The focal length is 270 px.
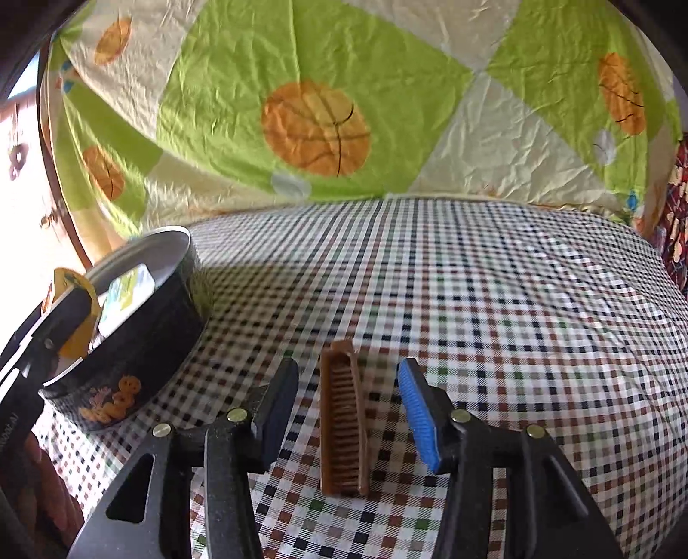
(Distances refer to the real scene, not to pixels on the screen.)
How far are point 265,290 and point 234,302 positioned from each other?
1.33 inches

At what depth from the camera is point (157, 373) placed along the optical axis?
0.167 m

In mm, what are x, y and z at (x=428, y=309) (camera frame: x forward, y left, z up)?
(209, -67, -11)

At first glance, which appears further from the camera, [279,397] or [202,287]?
[202,287]

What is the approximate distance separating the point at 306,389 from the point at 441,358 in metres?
0.094

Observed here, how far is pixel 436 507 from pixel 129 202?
27.61 inches

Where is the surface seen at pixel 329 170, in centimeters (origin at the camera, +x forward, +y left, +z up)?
(36.7, 2.7, 19.0)

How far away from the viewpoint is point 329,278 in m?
0.260

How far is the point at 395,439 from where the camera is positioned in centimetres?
13.2

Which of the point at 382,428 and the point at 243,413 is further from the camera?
the point at 382,428

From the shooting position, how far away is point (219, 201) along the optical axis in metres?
0.440

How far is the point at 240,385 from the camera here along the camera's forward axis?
0.173 m

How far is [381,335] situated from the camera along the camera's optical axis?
195 mm

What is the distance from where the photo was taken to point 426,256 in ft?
0.878

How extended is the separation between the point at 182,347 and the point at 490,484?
0.754ft

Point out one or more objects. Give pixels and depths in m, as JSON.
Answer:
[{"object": "worktop", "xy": [516, 301], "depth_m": 0.197}, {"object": "brown comb", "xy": [344, 422], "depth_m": 0.136}, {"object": "round dark tin", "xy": [128, 344], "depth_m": 0.141}]

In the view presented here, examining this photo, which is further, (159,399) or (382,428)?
(159,399)

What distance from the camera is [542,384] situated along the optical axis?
5.36 inches
